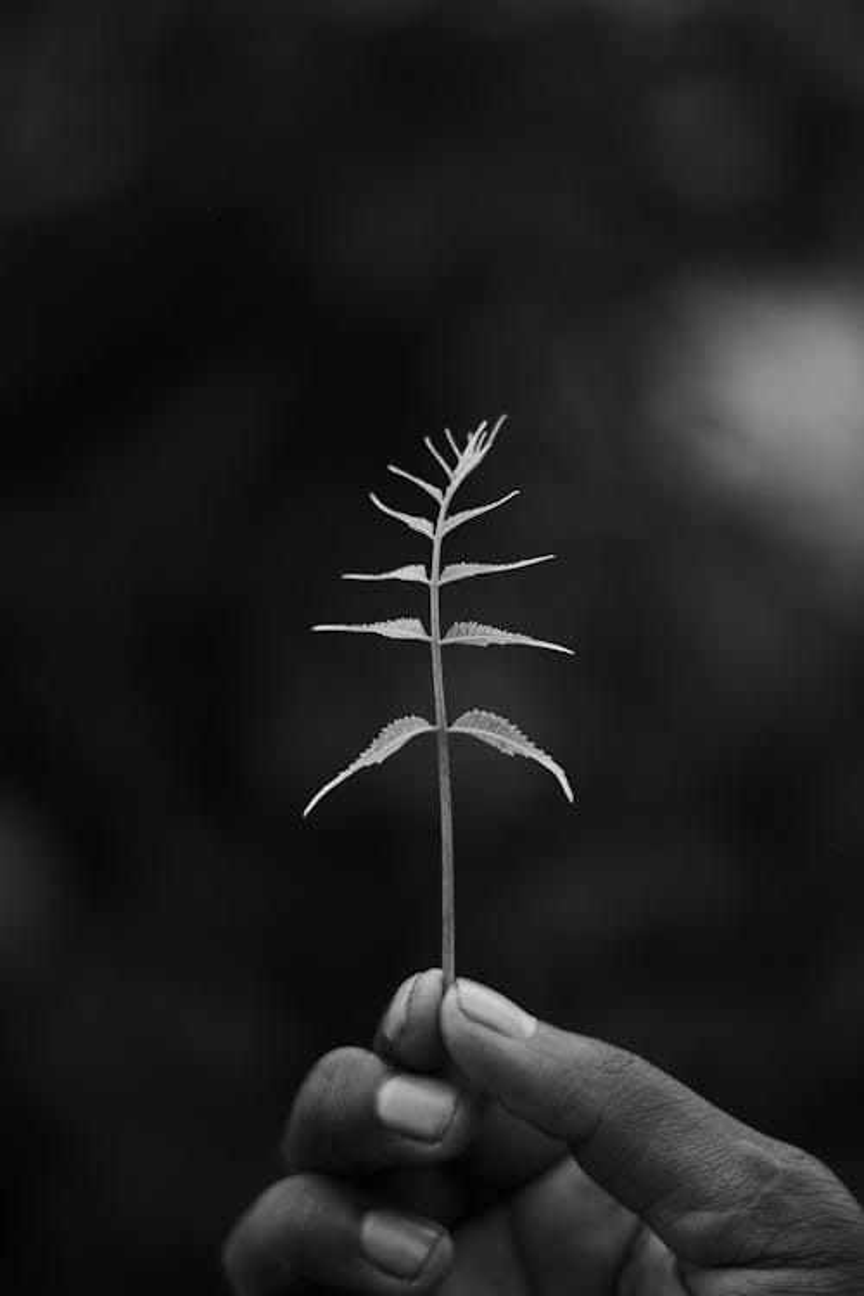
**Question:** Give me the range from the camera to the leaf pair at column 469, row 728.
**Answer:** 40.6 cm

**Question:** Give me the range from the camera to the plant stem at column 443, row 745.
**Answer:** 40.7 cm

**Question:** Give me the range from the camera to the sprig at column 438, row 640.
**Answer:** 40.5 cm

